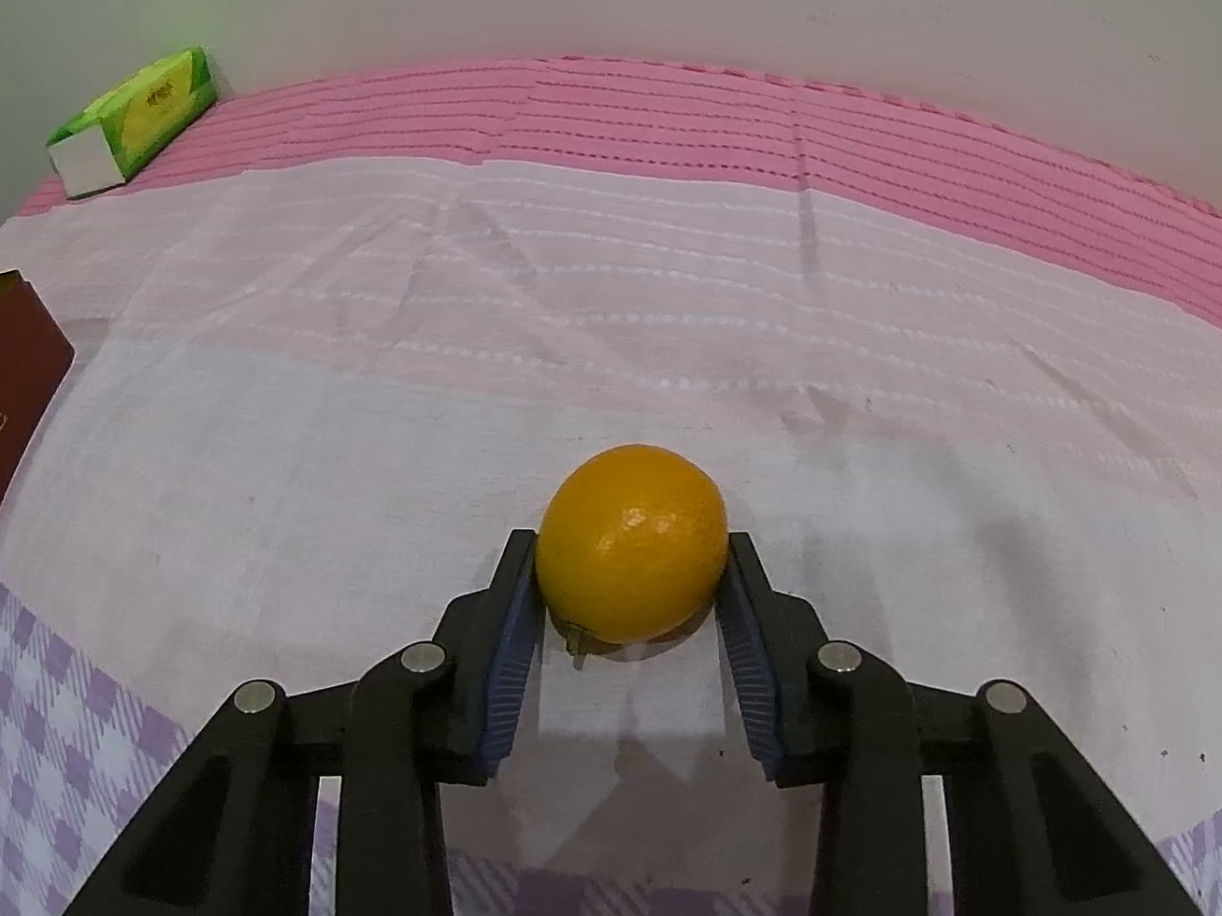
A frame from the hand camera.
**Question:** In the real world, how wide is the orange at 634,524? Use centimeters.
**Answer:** Roughly 3.4 cm

